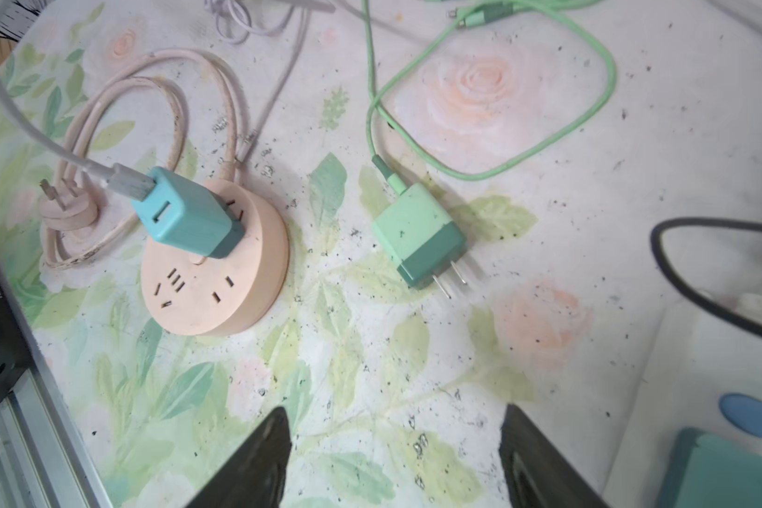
Q1. To grab the round pink socket hub located at [228, 287] from the side while staying clear of the mint-green charger plug located at [419, 239], approach from its left or right side, camera's view?
a. left
b. right
A1. a.

Q2. To slide the mint-green charger plug located at [419, 239] horizontally in the image until it touches the round pink socket hub located at [228, 287], which way does the mint-green charger plug located at [419, 239] move, left or right?
a. left
b. right
A2. a.

